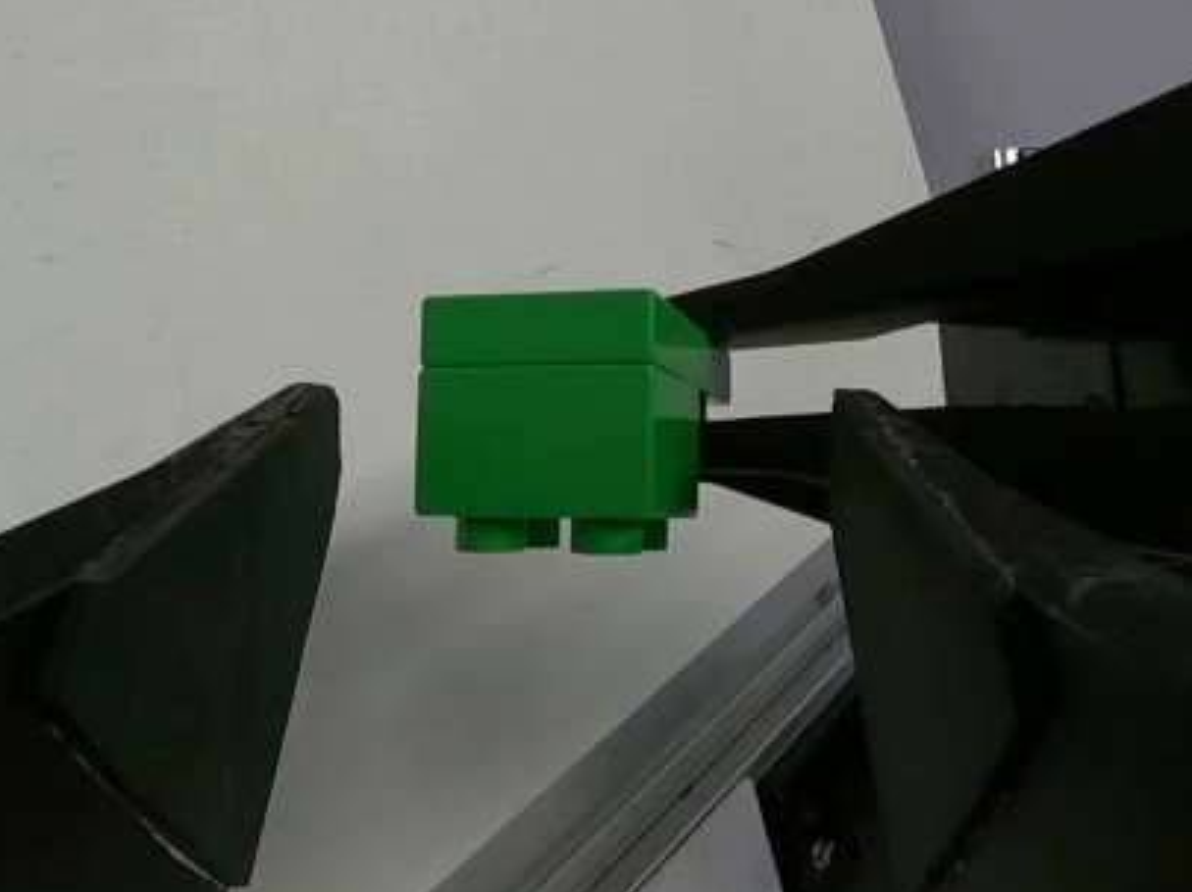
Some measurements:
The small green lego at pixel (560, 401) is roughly 40 mm across.
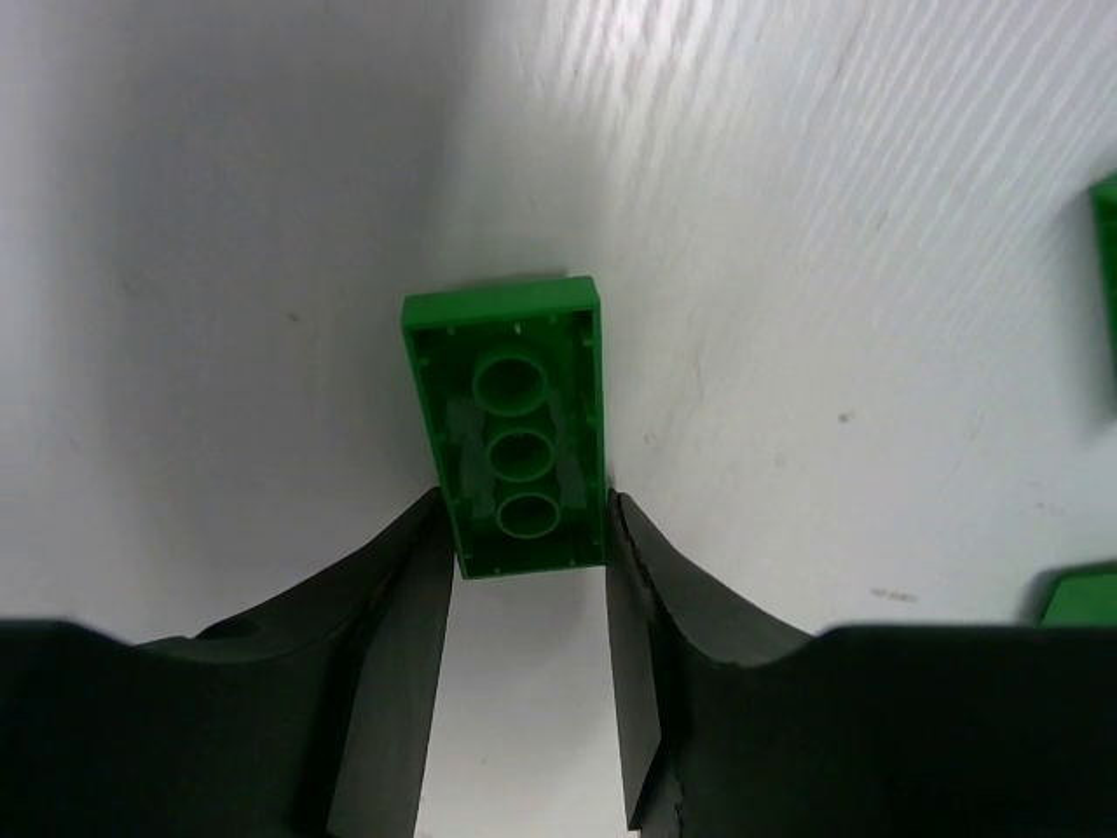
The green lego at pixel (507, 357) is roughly 30 mm across.
